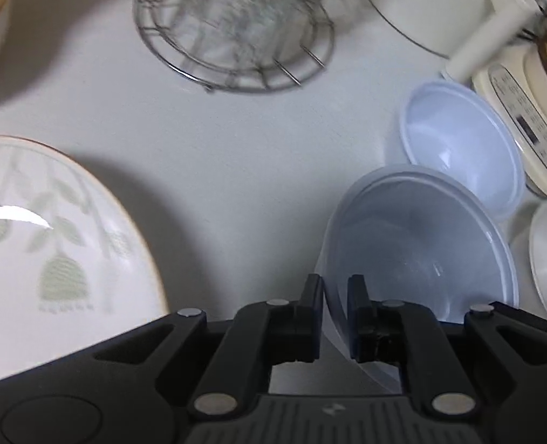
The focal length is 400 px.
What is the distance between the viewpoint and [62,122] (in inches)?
9.28

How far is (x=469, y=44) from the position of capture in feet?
0.947

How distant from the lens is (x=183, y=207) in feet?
0.793

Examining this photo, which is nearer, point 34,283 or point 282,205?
point 34,283

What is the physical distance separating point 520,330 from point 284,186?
0.197m

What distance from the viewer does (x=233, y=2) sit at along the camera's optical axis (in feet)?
0.671

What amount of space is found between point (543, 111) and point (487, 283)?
25.3 cm

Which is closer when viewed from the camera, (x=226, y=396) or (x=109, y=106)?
(x=226, y=396)

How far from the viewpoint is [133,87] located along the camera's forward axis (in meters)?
0.258

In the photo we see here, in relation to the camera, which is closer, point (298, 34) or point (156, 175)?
point (156, 175)

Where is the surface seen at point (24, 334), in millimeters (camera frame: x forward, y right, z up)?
(180, -135, -61)

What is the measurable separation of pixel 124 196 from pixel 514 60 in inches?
15.66

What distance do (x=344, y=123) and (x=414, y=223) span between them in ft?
0.388

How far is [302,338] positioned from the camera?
0.103 metres

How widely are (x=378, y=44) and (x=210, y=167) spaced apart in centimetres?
20.8

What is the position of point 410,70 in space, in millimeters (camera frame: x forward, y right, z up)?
(342, 125, 141)

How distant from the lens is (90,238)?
18.5 centimetres

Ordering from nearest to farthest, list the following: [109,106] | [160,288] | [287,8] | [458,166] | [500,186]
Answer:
[160,288], [287,8], [109,106], [500,186], [458,166]

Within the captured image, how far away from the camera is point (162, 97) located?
0.860 feet

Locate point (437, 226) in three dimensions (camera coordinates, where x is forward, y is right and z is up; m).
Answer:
(0.207, 0.088, -0.003)

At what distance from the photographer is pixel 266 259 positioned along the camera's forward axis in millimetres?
245

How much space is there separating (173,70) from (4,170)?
0.473ft

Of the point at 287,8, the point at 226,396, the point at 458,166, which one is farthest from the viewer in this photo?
the point at 458,166
